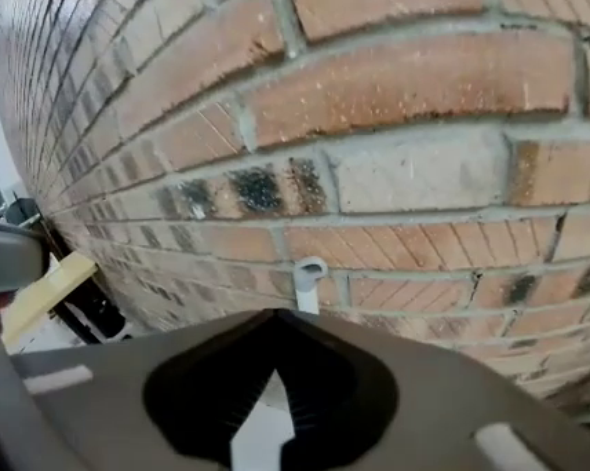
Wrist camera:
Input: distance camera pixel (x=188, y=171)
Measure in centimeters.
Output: Around 19.8cm
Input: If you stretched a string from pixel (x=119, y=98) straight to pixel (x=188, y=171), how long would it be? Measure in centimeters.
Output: Around 14.0cm
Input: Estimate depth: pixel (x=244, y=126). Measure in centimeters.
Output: Around 14.6cm
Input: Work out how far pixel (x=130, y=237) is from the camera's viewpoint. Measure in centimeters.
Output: Around 36.8cm
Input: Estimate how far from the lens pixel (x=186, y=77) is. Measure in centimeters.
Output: Around 13.3cm
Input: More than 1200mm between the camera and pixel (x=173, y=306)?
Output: No
